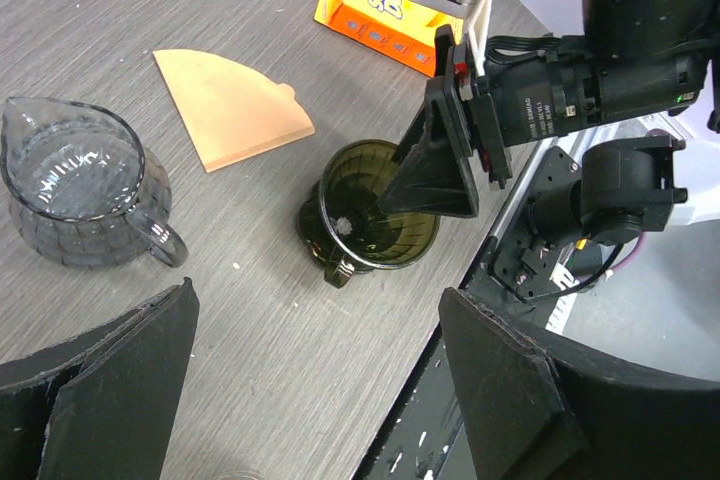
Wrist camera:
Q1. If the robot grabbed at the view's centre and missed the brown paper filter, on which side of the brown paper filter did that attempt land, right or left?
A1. right

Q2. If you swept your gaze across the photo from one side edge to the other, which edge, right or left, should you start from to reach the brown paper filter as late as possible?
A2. right

